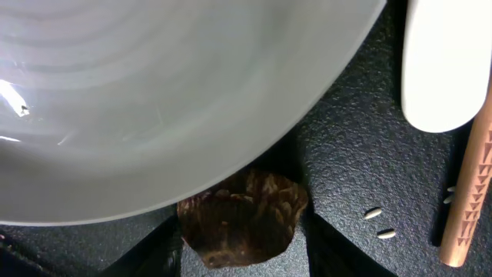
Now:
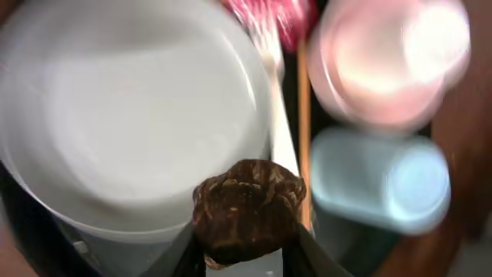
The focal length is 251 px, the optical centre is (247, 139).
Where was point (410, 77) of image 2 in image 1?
out of view
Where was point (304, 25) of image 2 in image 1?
out of view
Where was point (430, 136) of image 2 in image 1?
out of view
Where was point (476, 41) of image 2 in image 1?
out of view
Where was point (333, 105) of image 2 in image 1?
out of view
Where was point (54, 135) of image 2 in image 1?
out of view
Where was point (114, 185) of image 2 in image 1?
[0, 110]
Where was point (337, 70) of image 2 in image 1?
out of view
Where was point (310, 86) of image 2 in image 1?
out of view
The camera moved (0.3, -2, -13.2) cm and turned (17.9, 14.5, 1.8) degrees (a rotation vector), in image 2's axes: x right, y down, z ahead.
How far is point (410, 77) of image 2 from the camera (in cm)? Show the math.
Same point in image 1: out of view, so can't triangulate
Estimated depth ≈ 18.5 cm
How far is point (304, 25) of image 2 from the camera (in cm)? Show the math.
Same point in image 1: out of view, so can't triangulate
Estimated depth ≈ 22.5 cm
